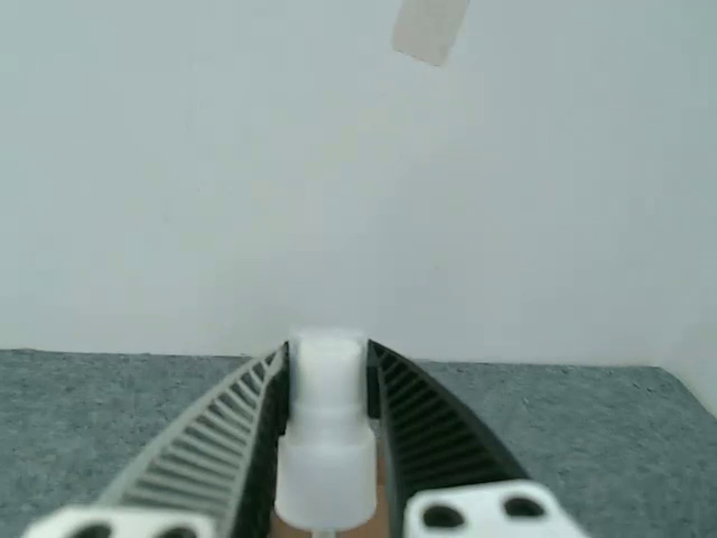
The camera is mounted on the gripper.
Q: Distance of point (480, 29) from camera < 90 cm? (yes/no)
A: Yes.
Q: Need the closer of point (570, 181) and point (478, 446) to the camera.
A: Point (478, 446).
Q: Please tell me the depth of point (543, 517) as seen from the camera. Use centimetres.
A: 7.1 cm.
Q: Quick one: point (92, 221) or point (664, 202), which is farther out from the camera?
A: Point (664, 202).
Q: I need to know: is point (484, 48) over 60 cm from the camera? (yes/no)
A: No.
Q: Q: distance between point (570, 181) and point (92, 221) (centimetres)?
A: 45.7 cm.
